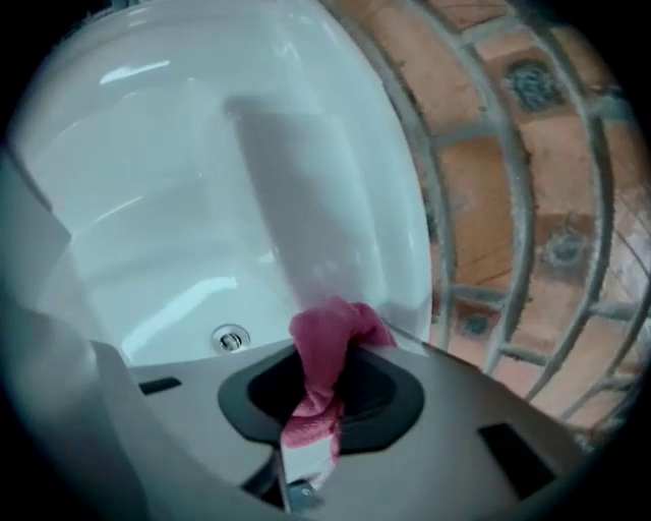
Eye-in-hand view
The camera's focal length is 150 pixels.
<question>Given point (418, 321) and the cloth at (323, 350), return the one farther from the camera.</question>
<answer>Point (418, 321)</answer>
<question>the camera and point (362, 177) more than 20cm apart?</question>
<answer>Nope</answer>
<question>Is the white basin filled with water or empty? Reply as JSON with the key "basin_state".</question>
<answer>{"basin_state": "empty"}</answer>
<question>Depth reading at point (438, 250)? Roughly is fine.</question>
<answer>~12cm</answer>
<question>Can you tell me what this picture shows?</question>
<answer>A wide-angle view from a gripper holding a crumpled pink cloth beside a glossy white basin with a drain, with terracotta-coloured patterned tiles and curved grout-like lines to the right.</answer>
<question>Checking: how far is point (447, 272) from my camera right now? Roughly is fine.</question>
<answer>~12cm</answer>
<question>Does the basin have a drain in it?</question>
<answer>Yes, there is a round metal drain in the basin.</answer>
